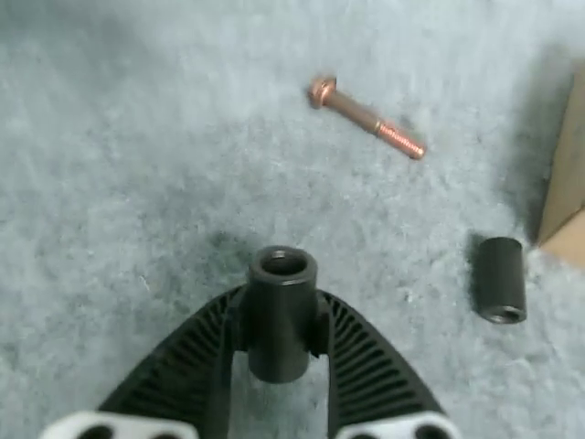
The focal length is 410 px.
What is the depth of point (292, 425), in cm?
14.9
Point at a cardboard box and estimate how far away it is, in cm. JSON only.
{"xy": [561, 235], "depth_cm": 18.2}
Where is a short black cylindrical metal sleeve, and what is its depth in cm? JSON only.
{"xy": [281, 294], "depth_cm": 10.5}
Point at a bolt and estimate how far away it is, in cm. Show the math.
Location: (324, 93)
Edges: (312, 86), (407, 135)
Apparent size = sqrt((407 - 312)^2 + (135 - 86)^2) = 107 px
Real size ≈ 6.0 cm
Distance from the camera = focal length * real size / apparent size = 410 * 6.0 / 107 = 23.0 cm
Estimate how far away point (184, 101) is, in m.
0.24
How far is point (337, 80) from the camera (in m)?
0.26
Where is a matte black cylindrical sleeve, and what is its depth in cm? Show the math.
Location: (498, 292)
Edges: (496, 238), (501, 323)
Apparent size = sqrt((501 - 496)^2 + (323 - 238)^2) = 85 px
Real size ≈ 3.7 cm
Distance from the camera = focal length * real size / apparent size = 410 * 3.7 / 85 = 17.8 cm
